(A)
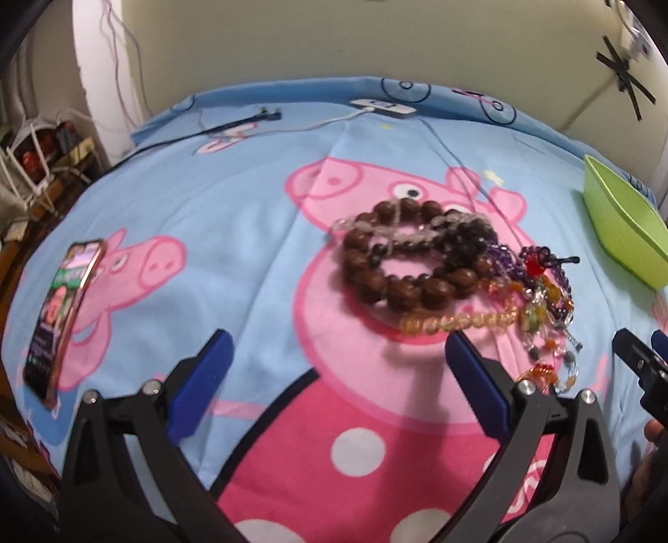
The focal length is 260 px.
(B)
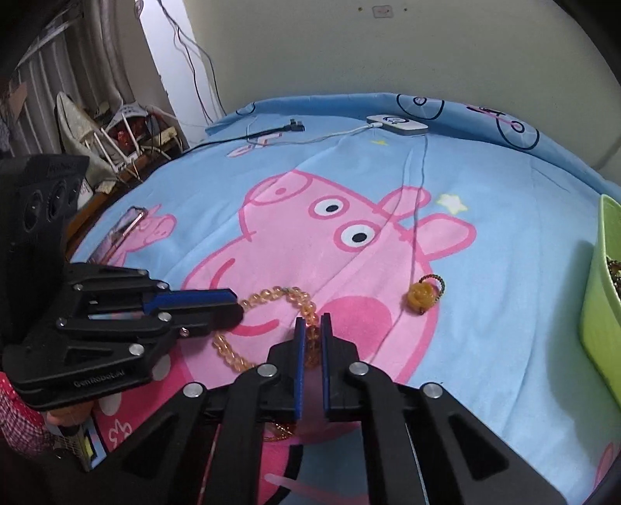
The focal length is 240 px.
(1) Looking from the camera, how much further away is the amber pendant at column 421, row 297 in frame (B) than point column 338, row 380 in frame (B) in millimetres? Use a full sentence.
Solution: From the camera, the amber pendant at column 421, row 297 in frame (B) is more distant than point column 338, row 380 in frame (B) by 44 mm.
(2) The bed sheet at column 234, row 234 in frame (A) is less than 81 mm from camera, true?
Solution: No
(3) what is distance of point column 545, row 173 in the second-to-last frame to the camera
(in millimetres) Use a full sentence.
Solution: The depth of point column 545, row 173 in the second-to-last frame is 243 mm.
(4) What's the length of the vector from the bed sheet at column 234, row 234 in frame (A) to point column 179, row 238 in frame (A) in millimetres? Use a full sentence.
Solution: A straight line from the bed sheet at column 234, row 234 in frame (A) to point column 179, row 238 in frame (A) would be 49 mm long.
